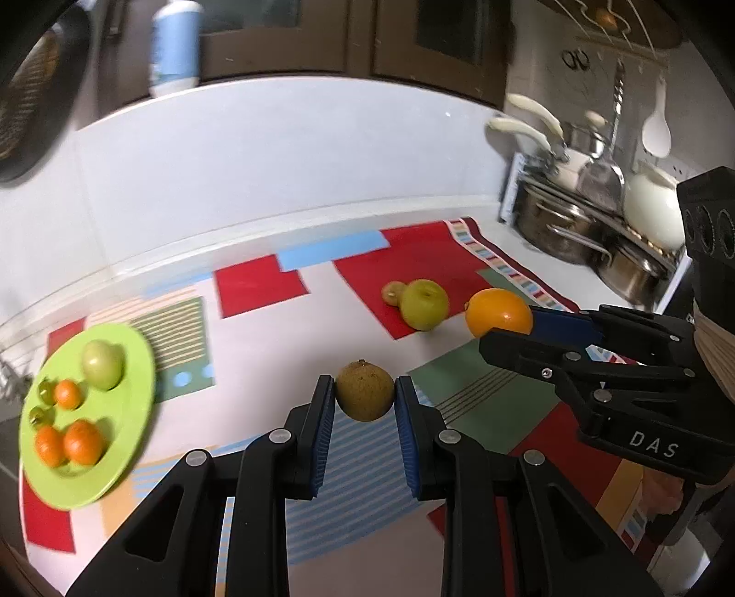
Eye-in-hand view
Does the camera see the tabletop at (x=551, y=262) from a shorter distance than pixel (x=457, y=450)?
Nope.

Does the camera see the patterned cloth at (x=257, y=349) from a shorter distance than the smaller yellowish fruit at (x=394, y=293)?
Yep.

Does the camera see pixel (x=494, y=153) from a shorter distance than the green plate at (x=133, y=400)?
Nope.

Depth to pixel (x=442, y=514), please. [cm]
15.0 cm from the camera.

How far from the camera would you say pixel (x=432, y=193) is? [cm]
Maybe 45.8 cm.

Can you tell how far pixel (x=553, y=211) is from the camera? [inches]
Maybe 16.4 in.

